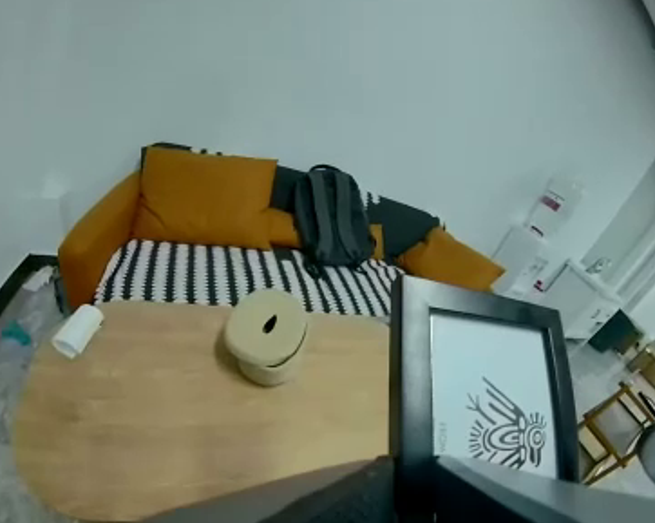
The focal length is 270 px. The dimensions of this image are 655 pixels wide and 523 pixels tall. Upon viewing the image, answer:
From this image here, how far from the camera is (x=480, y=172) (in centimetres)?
146.5

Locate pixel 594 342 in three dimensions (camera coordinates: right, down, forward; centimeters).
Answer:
(343.4, 92.3, 235.0)

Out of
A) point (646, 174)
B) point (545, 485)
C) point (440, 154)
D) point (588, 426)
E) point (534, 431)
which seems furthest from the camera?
point (646, 174)

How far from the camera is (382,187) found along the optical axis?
1447 mm

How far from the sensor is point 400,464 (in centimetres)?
8.6

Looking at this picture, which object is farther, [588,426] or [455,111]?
[455,111]

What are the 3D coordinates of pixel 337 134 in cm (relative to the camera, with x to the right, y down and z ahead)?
(2.7, -58.9, 128.0)

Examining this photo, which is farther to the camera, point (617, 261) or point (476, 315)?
point (617, 261)

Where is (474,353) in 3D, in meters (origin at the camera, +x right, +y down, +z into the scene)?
(0.067, 0.042, 0.108)

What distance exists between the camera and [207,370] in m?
0.555

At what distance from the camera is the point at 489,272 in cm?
116.0

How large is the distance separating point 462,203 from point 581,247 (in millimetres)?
1645

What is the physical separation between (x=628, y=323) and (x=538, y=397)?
4001 mm

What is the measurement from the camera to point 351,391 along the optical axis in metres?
0.595

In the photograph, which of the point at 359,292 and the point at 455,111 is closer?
the point at 359,292

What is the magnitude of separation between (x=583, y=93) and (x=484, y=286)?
155.5 centimetres

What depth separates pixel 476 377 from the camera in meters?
0.103

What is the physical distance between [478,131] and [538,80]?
0.509 meters

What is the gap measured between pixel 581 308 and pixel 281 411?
2.791m

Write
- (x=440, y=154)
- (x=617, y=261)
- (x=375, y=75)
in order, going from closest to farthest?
(x=375, y=75) < (x=440, y=154) < (x=617, y=261)

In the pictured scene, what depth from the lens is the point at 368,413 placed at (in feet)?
1.813

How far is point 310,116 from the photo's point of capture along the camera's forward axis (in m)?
1.221

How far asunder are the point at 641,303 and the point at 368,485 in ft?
19.769
